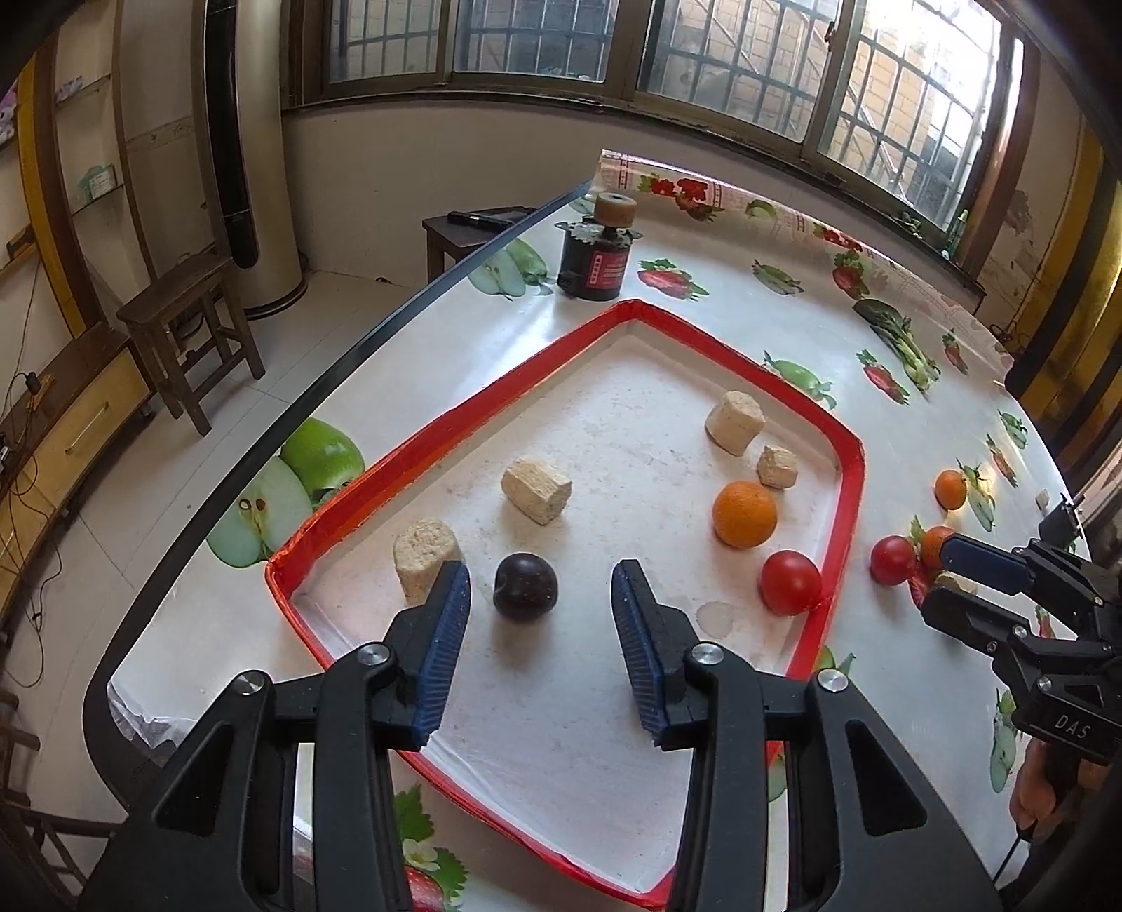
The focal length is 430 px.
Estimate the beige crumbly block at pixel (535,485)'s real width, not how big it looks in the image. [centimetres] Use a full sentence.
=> In reality, the beige crumbly block at pixel (535,485) is 3 centimetres wide.
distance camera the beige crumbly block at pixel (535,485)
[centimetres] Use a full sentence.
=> In camera coordinates, the beige crumbly block at pixel (535,485) has a depth of 20 centimetres.
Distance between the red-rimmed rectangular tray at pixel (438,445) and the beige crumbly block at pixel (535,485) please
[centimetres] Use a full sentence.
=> Between the red-rimmed rectangular tray at pixel (438,445) and the beige crumbly block at pixel (535,485), the distance is 5 centimetres.
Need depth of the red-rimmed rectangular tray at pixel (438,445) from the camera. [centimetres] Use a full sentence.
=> The camera sees the red-rimmed rectangular tray at pixel (438,445) at a depth of 21 centimetres.
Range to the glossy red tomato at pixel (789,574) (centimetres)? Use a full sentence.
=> Seen from the camera, the glossy red tomato at pixel (789,574) lies at a depth of 18 centimetres.
